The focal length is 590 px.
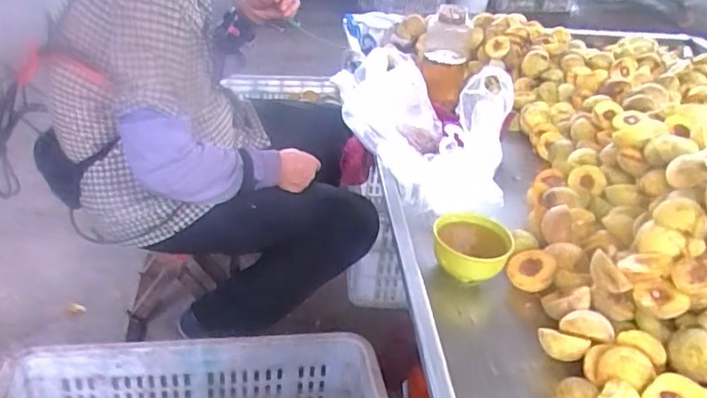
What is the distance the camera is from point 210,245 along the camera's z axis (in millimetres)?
997

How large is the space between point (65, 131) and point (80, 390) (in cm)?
40.0

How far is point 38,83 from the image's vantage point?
0.891 meters

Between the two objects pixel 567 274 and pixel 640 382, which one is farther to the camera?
pixel 567 274

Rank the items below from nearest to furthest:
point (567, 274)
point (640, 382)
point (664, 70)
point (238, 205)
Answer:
point (640, 382)
point (567, 274)
point (238, 205)
point (664, 70)

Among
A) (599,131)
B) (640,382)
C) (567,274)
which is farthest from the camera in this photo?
(599,131)

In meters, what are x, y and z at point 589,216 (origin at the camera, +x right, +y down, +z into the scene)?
(0.361, 0.025, 0.937)

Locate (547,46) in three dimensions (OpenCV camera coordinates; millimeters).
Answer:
(471, -373, 1454)

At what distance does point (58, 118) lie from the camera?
912 millimetres

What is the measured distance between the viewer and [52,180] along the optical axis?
97.7cm

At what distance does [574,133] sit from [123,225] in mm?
849

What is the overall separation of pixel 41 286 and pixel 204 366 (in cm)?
61.2

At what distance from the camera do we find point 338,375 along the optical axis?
947 mm

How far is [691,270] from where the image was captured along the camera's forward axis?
751 millimetres

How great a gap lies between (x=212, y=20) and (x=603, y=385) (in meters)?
0.824

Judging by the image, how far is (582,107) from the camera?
127.5 centimetres

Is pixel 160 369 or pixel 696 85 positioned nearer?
pixel 160 369

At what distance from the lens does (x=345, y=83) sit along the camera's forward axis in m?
1.073

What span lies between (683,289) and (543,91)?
2.365 feet

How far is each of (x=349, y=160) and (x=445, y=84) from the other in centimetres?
38.8

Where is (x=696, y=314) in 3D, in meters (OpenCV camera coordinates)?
(0.408, 0.137, 0.743)

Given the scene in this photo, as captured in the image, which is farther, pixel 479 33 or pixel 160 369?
pixel 479 33

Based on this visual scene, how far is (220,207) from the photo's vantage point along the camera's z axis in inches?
37.97
